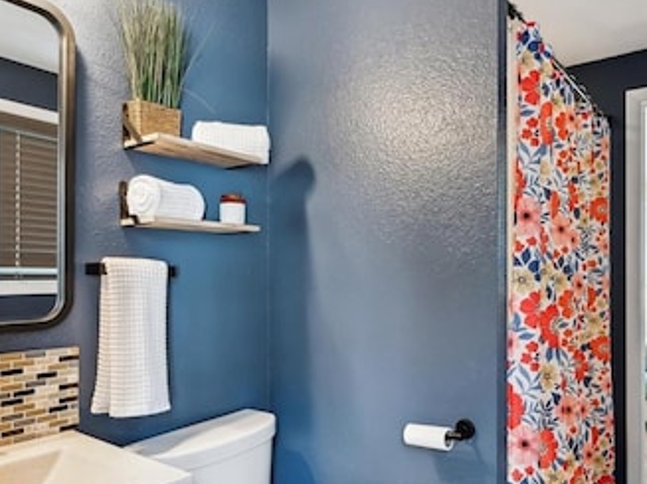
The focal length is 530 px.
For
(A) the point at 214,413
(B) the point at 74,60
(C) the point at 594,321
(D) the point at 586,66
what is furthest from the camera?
(D) the point at 586,66

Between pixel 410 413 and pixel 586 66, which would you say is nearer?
pixel 410 413

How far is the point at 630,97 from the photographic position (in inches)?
106

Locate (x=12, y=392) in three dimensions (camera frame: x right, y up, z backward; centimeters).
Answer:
(-73, -36, -125)

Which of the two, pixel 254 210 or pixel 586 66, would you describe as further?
pixel 586 66

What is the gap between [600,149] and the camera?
253 cm

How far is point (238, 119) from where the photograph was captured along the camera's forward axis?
182 cm

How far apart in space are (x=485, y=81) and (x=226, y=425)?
1.23m

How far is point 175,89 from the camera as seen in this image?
1.55 metres

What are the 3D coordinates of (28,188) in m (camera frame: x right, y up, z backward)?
(-0.71, 0.13, -1.30)

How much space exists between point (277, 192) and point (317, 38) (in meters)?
0.53

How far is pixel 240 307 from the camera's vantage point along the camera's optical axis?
180 centimetres

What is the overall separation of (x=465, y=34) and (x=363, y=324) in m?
0.88

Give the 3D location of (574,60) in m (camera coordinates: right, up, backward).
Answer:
(1.33, 0.96, -2.85)

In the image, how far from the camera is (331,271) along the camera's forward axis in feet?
5.63

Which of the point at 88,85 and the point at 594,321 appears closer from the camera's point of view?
the point at 88,85

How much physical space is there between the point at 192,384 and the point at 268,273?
18.3 inches

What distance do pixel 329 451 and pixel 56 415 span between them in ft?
2.66

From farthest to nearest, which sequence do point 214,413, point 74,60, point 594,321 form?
1. point 594,321
2. point 214,413
3. point 74,60

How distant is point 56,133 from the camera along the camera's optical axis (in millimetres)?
1348

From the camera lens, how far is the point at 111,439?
1.42 meters

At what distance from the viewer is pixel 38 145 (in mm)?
1323

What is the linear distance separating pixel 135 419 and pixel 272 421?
414 millimetres
